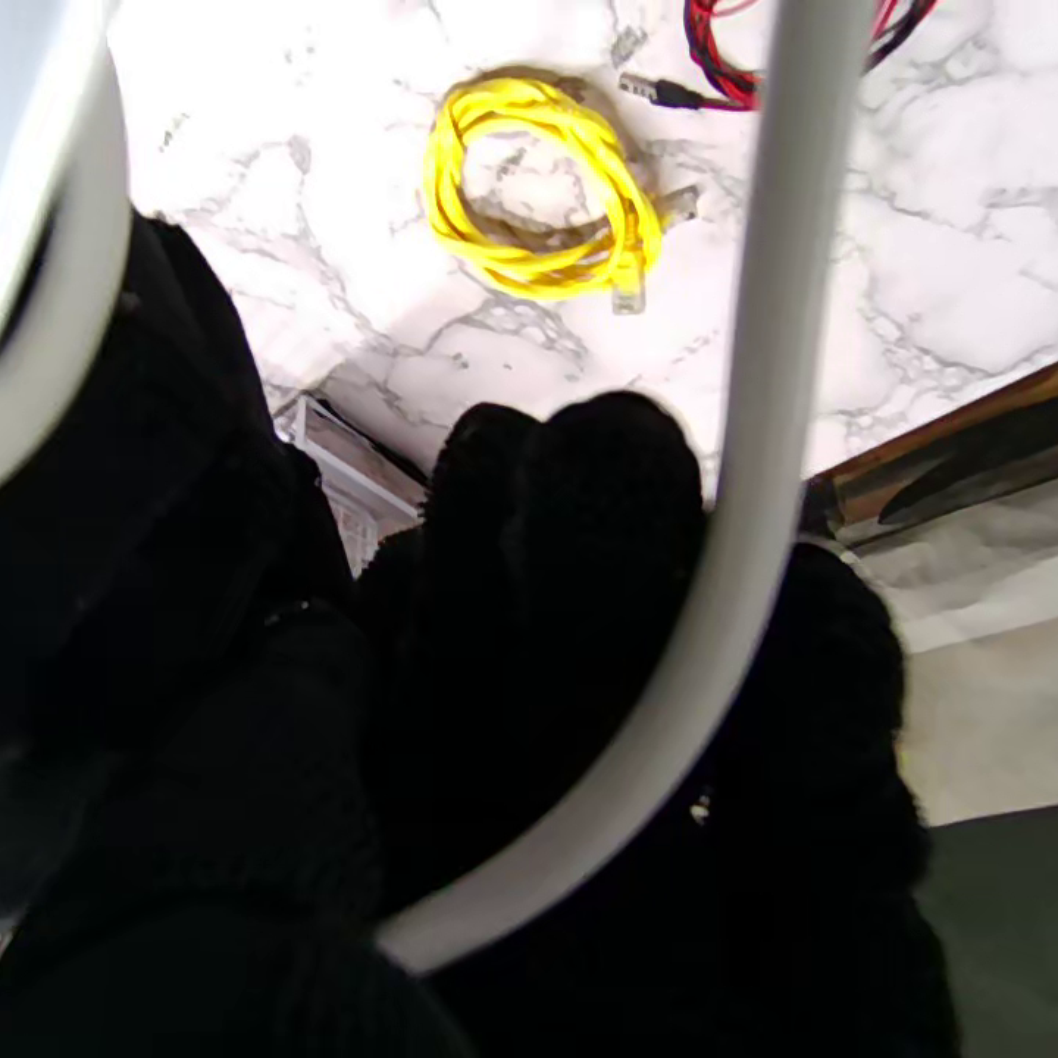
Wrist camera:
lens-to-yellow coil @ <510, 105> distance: 281 millimeters
